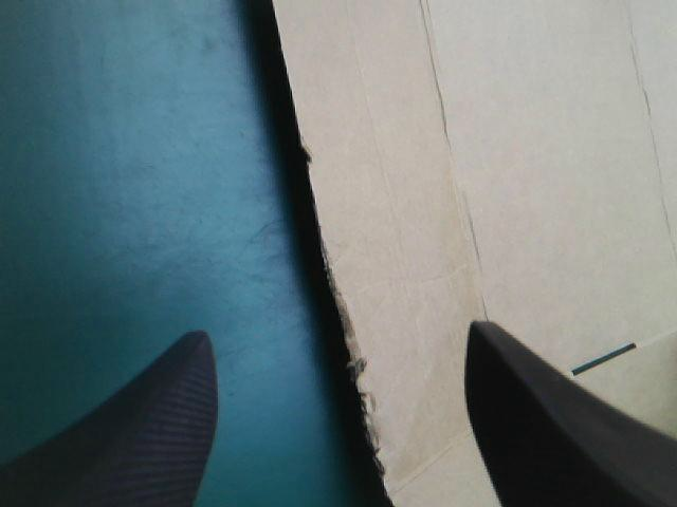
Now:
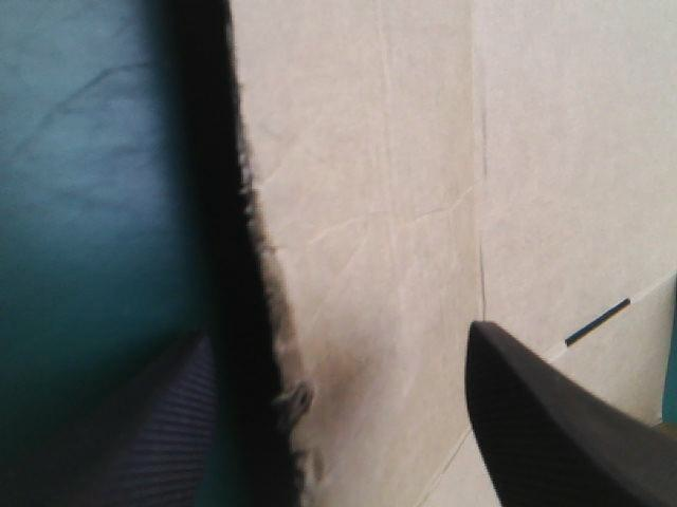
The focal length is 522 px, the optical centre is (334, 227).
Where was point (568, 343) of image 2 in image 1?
[575, 373]
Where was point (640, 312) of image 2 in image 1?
[651, 354]
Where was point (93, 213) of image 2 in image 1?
[262, 285]
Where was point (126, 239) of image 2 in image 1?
[275, 296]
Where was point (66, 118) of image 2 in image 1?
[251, 246]
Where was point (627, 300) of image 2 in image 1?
[633, 344]
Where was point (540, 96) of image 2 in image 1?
[513, 206]
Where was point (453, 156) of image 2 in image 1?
[451, 247]
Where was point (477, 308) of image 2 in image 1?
hidden
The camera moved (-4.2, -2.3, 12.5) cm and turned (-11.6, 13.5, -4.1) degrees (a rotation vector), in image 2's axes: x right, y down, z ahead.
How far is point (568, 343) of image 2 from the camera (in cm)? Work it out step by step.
In image 1: (575, 373)
Lens distortion: small
Without the rotation = (575, 373) rotated by (11.6, -13.5, 4.1) degrees = (426, 268)
Shift in x = 426 - 568 = -142 px
Pixels from centre = 426 - 334 = 92 px
Depth = (focal length × move right - pixels from centre × move ahead) / shift = (522 × (-4.2) - 92 × 12.5) / (-142) = (-2192.4 - 1150) / (-142) = -3342.4 / (-142) = 23.5 cm
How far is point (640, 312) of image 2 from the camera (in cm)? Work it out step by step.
In image 1: (651, 354)
Lens distortion: small
Without the rotation = (651, 354) rotated by (11.6, -13.5, 4.1) degrees = (490, 254)
Shift in x = 490 - 640 = -150 px
Pixels from centre = 490 - 334 = 156 px
Depth = (focal length × move right - pixels from centre × move ahead) / shift = (522 × (-4.2) - 156 × 12.5) / (-150) = (-2192.4 - 1950) / (-150) = -4142.4 / (-150) = 27.6 cm
